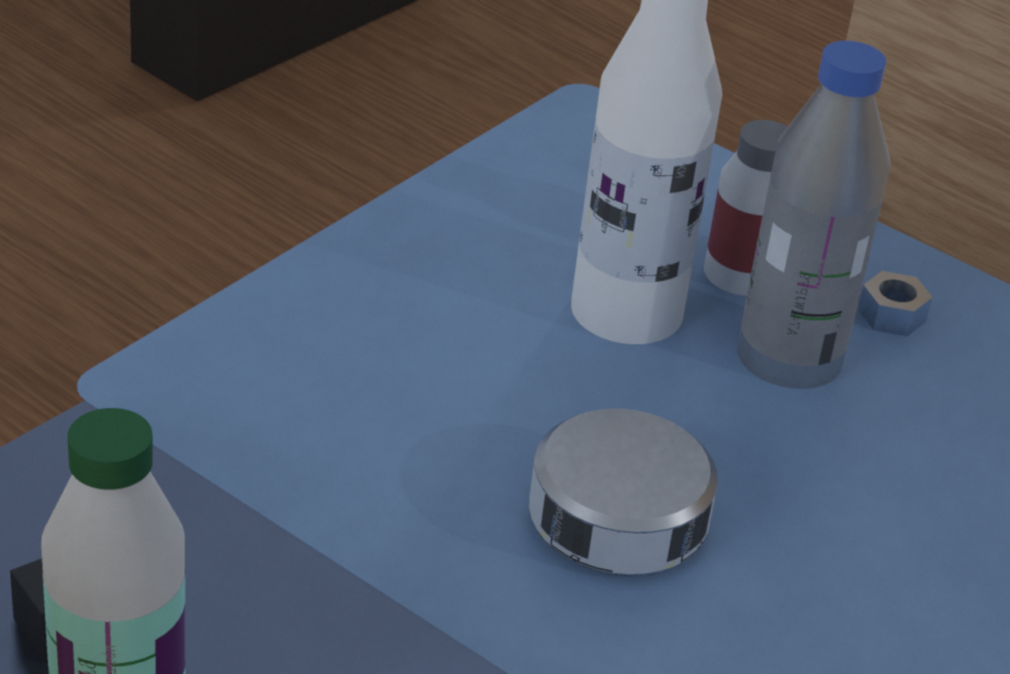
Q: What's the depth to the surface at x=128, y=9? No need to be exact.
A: Around 2.66 metres.
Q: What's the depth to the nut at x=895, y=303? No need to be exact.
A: Around 1.13 metres.
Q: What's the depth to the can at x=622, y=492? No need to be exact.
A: Around 0.97 metres.
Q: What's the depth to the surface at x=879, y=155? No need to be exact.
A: Around 1.02 metres.
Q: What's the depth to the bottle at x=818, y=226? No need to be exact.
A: Around 1.03 metres.
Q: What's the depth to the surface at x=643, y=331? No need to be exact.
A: Around 1.11 metres.
